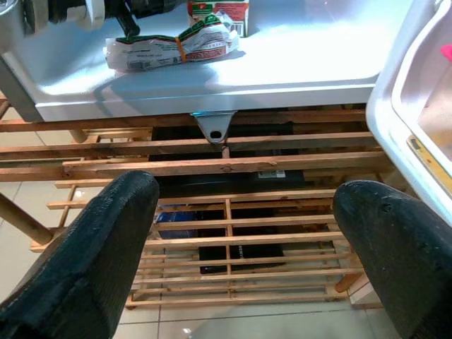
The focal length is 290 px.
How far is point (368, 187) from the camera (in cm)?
8.6
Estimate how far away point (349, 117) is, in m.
0.319
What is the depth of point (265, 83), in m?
0.293
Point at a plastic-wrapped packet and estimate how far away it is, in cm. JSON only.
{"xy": [209, 39], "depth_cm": 30.2}
